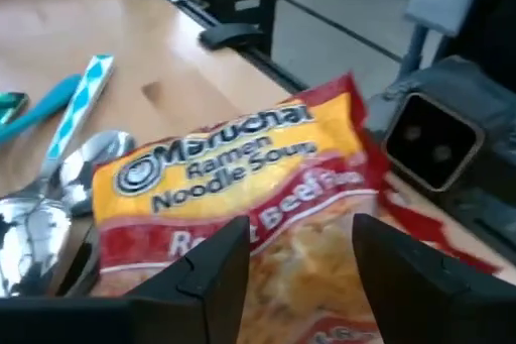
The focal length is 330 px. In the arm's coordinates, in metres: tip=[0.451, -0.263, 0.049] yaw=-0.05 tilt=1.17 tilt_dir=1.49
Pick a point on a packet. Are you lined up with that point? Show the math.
Packet: pixel (284, 165)
Spot straight below the gripper: (298, 226)
Error right in the image ≈ -0.003 m
Error up in the image ≈ 0.025 m
Image right, in the arm's axes = (cos(yaw), sin(yaw)) = (cos(-0.05), sin(-0.05)) = (0.999, -0.050)
Image up, in the arm's axes = (-sin(yaw), cos(yaw)) = (0.050, 0.999)
Move = error right × image right + error up × image up = -0.003 × (0.999, -0.050) + 0.025 × (0.050, 0.999) = (-0.002, 0.025) m
Target = tip + move = (0.451, -0.263) + (-0.002, 0.025) = (0.449, -0.238) m
Distance to move = √((-0.002)² + 0.025²) = 0.025 m
Lined up (within 0.02 m)? 0.025 ≥ 0.02, so no
